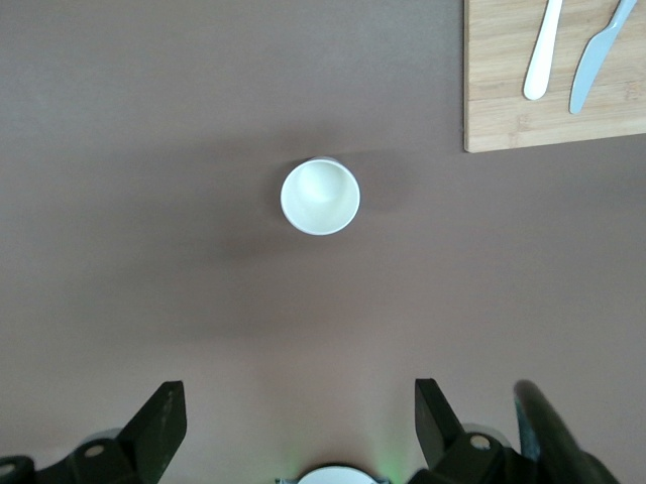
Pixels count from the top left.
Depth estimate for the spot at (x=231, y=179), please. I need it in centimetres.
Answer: 45.8 cm
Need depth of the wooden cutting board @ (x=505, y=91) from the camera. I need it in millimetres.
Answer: 405 mm
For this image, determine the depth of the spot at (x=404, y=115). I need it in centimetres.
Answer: 42.7 cm
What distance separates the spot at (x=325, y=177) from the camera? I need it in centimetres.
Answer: 43.6 cm
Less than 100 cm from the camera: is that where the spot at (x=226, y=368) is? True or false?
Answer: true
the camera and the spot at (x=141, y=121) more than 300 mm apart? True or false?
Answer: true
